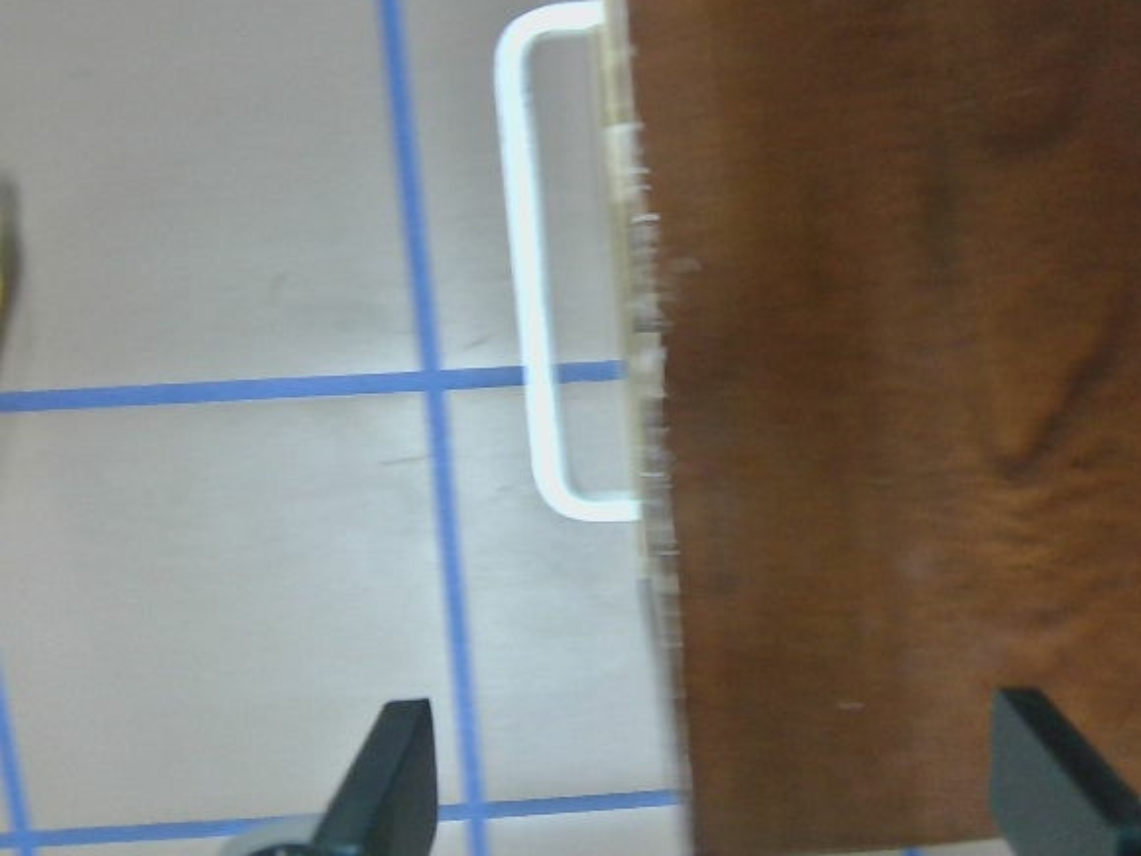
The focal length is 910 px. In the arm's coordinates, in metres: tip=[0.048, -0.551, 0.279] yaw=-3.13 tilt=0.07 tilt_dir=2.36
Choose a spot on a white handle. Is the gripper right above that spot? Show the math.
White handle: pixel (575, 18)
Where the gripper would land: (635, 410)
Offset right in the picture ≈ -0.023 m
Offset up in the picture ≈ 0.181 m
Picture right, in the arm's axes = (cos(yaw), sin(yaw)) = (cos(-3.13), sin(-3.13)) = (-1.000, -0.012)
Picture up, in the arm's axes = (-sin(yaw), cos(yaw)) = (0.012, -1.000)
Move = offset right · picture right + offset up · picture up = -0.023 · (-1.000, -0.012) + 0.181 · (0.012, -1.000) = (0.025, -0.181) m
New position = tip + move = (0.048, -0.551) + (0.025, -0.181) = (0.073, -0.732) m
Length of the move = √(0.025² + (-0.181)²) = 0.183 m
Lined up (within 0.02 m)? 0.183 ≥ 0.02, so no
